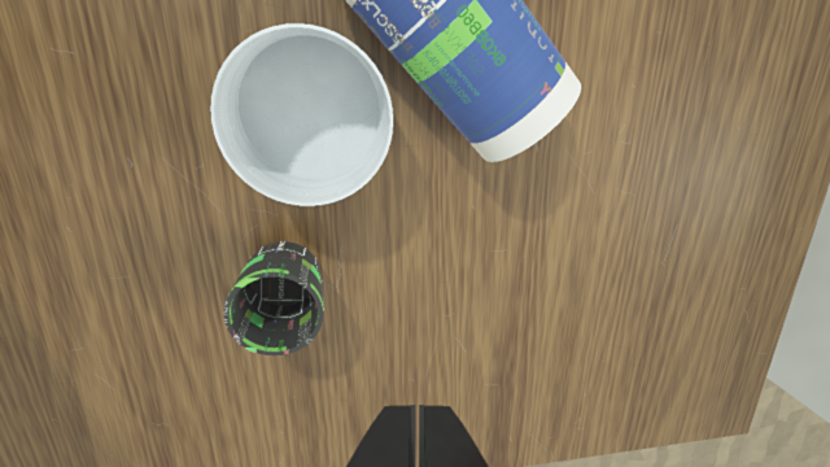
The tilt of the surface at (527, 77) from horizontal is 8°.
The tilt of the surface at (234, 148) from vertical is 0°.
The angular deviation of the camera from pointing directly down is 22°.
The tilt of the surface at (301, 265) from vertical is 3°.
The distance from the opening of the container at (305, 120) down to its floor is 5 centimeters.
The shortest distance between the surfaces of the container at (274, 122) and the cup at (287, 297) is 4 centimeters.
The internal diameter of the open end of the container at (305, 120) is 8 centimeters.
